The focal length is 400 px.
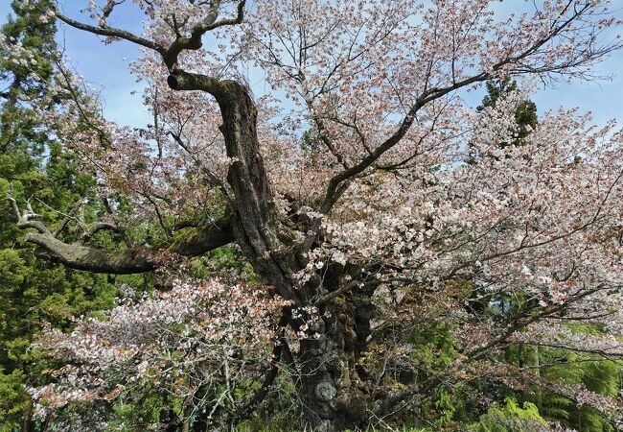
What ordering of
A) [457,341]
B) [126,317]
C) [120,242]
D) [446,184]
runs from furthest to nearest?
[120,242], [457,341], [446,184], [126,317]

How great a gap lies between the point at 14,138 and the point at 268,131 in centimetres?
1193

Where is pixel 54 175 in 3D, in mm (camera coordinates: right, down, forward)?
(-9411, -1490, 14508)

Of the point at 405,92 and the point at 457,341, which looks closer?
the point at 405,92

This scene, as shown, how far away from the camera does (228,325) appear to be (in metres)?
5.12

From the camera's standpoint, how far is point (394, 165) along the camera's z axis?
20.4 ft

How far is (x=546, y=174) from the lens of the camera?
5090mm

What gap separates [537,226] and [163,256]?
5.27 m

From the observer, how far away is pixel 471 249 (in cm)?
512

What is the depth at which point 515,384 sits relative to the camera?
23.9 feet

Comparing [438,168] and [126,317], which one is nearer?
[126,317]

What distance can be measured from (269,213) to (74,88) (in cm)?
528

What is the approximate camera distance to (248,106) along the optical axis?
5316mm

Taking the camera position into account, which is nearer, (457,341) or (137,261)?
(137,261)

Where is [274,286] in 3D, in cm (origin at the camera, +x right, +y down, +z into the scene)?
(-53, 102, 573)

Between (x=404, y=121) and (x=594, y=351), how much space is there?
3700 mm

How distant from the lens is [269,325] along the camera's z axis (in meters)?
6.10

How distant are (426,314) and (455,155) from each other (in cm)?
297

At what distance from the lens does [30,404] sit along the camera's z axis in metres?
10.5

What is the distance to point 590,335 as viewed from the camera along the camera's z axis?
7.59m

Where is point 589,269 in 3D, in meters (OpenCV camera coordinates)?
(3.25, 0.62, 4.63)

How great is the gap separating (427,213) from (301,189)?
3380 mm

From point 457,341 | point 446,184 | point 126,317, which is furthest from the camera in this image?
point 457,341
